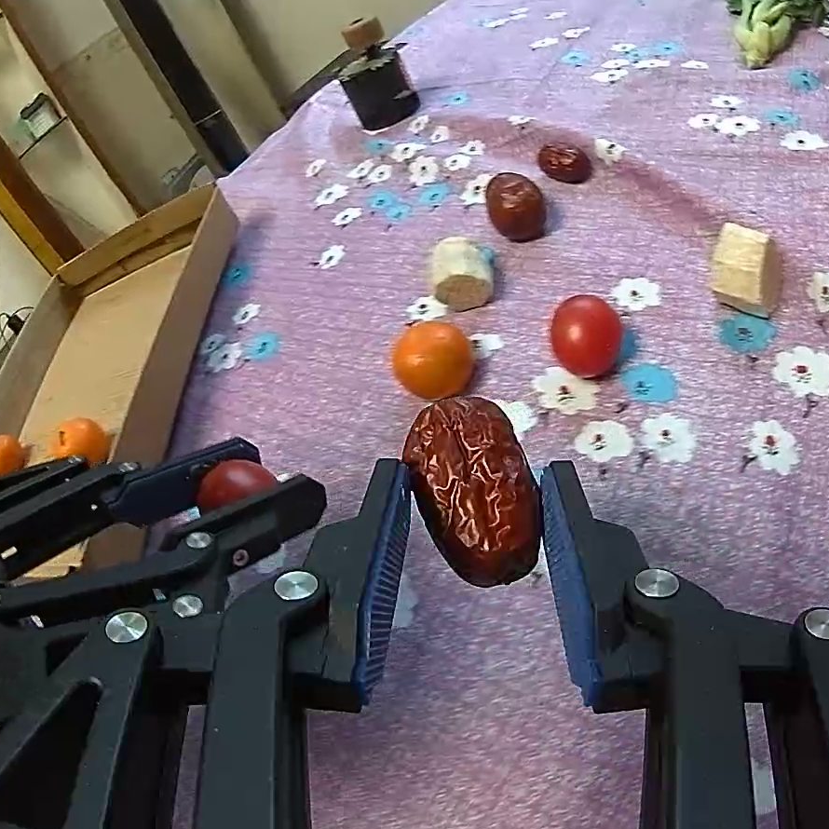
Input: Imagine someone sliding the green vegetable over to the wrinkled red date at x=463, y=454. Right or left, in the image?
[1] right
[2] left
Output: [2]
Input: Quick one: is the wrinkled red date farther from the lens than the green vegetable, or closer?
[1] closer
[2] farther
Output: [1]
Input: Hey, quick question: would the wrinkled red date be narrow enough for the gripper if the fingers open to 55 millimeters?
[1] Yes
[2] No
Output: [1]
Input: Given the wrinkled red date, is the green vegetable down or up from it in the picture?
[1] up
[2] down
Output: [1]
